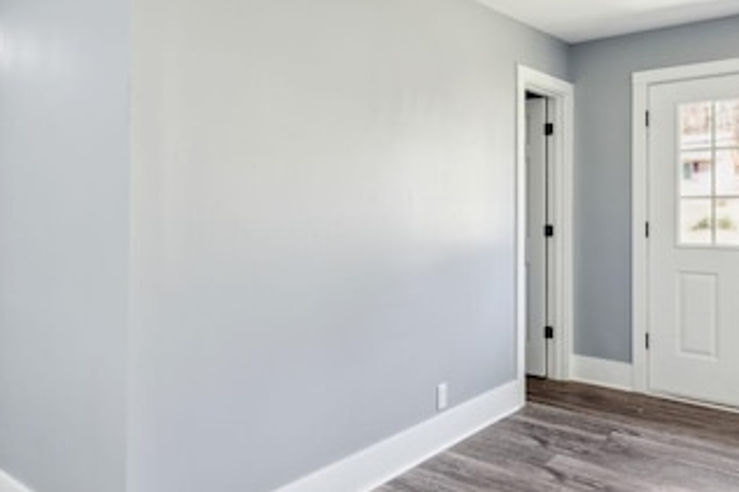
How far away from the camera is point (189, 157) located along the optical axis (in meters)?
2.17

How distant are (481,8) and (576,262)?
6.81ft

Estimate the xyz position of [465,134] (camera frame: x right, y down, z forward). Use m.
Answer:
(0.51, -0.64, 3.72)

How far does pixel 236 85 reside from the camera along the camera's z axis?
7.60 ft

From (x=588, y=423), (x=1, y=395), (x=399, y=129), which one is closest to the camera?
(x=1, y=395)

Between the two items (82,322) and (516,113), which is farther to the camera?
(516,113)

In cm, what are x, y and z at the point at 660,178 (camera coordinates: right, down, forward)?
(192, -47, 465)

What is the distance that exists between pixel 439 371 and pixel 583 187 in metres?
2.13

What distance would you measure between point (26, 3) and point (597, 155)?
3.88 m

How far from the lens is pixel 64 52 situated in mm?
2240

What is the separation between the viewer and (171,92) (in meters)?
2.09

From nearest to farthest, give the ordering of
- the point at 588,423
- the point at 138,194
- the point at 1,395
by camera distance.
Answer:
the point at 138,194
the point at 1,395
the point at 588,423

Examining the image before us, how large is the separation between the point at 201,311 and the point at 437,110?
1.81 m

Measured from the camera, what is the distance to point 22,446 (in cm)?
252

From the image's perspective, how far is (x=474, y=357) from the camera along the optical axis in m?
3.89

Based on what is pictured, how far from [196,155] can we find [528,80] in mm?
2840

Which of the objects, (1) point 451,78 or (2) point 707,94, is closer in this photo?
(1) point 451,78

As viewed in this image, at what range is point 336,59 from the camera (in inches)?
109

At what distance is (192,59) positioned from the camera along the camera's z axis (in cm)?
215

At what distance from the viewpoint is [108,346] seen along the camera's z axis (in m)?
2.09

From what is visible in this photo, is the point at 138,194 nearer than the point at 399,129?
Yes

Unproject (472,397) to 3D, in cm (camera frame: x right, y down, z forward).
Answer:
(56, 85, 387)

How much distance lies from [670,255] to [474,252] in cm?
160
